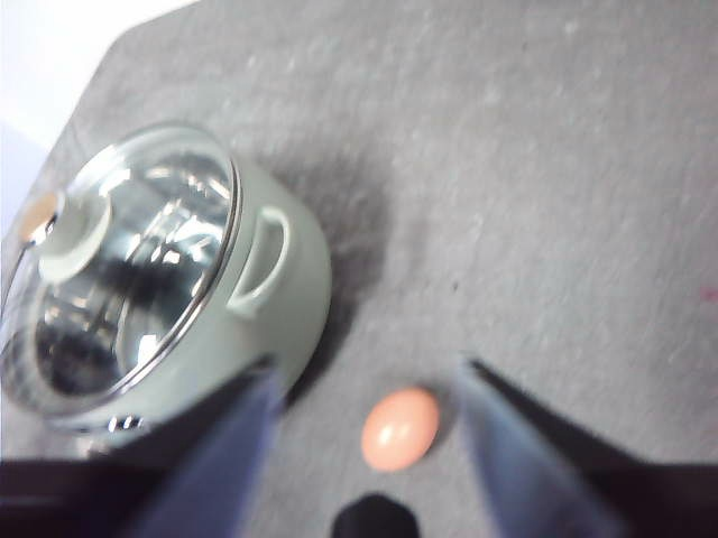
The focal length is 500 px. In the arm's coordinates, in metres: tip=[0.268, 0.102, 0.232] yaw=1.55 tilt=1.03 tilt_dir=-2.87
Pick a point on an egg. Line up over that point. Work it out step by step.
Egg: pixel (399, 430)
Spot straight below the gripper: (529, 501)
Gap right in the picture ≈ -0.068 m
Gap up in the picture ≈ 0.041 m
Picture right, in the arm's axes = (cos(yaw), sin(yaw)) = (cos(1.55), sin(1.55)) = (0.021, 1.000)
Picture up, in the arm's axes = (-sin(yaw), cos(yaw)) = (-1.000, 0.021)
Move = gap right × picture right + gap up × picture up = -0.068 × (0.021, 1.000) + 0.041 × (-1.000, 0.021) = (-0.042, -0.067) m
Goal = tip + move = (0.268, 0.102) + (-0.042, -0.067) = (0.226, 0.035) m
Distance to move = √((-0.042)² + (-0.067)²) = 0.079 m
Lined up already (within 0.02 m)? 0.079 ≥ 0.02, so no
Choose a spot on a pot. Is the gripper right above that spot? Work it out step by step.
Pot: pixel (175, 268)
Spot straight below the gripper: (529, 501)
Gap right in the picture ≈ -0.271 m
Gap up in the picture ≈ 0.205 m
Picture right, in the arm's axes = (cos(yaw), sin(yaw)) = (cos(1.55), sin(1.55)) = (0.021, 1.000)
Picture up, in the arm's axes = (-sin(yaw), cos(yaw)) = (-1.000, 0.021)
Move = gap right × picture right + gap up × picture up = -0.271 × (0.021, 1.000) + 0.205 × (-1.000, 0.021) = (-0.211, -0.267) m
Goal = tip + move = (0.268, 0.102) + (-0.211, -0.267) = (0.057, -0.165) m
Distance to move = √((-0.211)² + (-0.267)²) = 0.340 m
Lined up (within 0.02 m)? 0.340 ≥ 0.02, so no
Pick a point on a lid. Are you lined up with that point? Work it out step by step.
Lid: pixel (123, 254)
Spot straight below the gripper: (529, 501)
Gap right in the picture ≈ -0.294 m
Gap up in the picture ≈ 0.203 m
Picture right, in the arm's axes = (cos(yaw), sin(yaw)) = (cos(1.55), sin(1.55)) = (0.021, 1.000)
Picture up, in the arm's axes = (-sin(yaw), cos(yaw)) = (-1.000, 0.021)
Move = gap right × picture right + gap up × picture up = -0.294 × (0.021, 1.000) + 0.203 × (-1.000, 0.021) = (-0.209, -0.290) m
Goal = tip + move = (0.268, 0.102) + (-0.209, -0.290) = (0.059, -0.188) m
Distance to move = √((-0.209)² + (-0.290)²) = 0.357 m
Lined up (within 0.02 m)? 0.357 ≥ 0.02, so no
